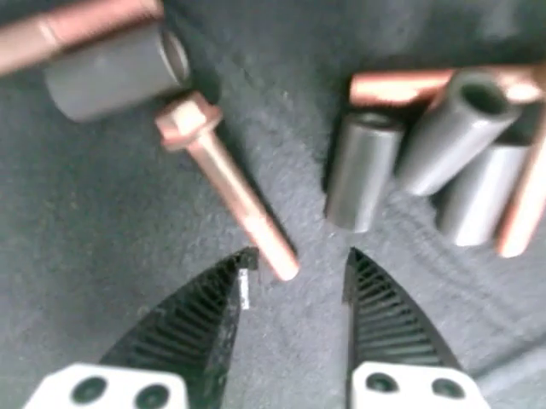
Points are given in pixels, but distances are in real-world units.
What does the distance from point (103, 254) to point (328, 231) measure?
0.295ft

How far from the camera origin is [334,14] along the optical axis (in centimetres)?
10.4

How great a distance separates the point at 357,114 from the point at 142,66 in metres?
0.063

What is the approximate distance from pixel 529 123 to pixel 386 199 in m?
0.048

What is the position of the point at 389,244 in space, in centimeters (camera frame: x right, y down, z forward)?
(3.9, 1.5, 14.2)

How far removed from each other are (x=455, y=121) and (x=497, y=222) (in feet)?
0.163

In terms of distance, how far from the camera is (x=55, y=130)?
0.127 meters

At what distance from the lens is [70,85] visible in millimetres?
105

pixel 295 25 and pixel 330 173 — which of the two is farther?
pixel 330 173

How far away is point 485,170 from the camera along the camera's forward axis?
0.116 m

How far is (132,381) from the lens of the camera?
73 mm

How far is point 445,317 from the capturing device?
0.520 ft

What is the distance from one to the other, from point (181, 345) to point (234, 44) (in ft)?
0.266

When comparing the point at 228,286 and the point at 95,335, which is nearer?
the point at 228,286

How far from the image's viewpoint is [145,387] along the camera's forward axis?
7.2 centimetres

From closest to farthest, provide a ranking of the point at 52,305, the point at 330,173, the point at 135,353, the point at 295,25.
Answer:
the point at 135,353
the point at 295,25
the point at 330,173
the point at 52,305

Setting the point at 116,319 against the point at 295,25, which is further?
the point at 116,319

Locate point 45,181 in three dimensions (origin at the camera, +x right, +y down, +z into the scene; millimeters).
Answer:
(-85, -8, 138)

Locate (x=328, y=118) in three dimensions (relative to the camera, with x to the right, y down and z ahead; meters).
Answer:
(0.014, -0.027, 0.119)

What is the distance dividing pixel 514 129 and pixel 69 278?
175 millimetres

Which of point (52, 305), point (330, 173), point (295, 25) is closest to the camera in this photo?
point (295, 25)

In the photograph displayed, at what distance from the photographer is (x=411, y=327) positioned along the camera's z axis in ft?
0.310

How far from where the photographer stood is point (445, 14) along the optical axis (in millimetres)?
102
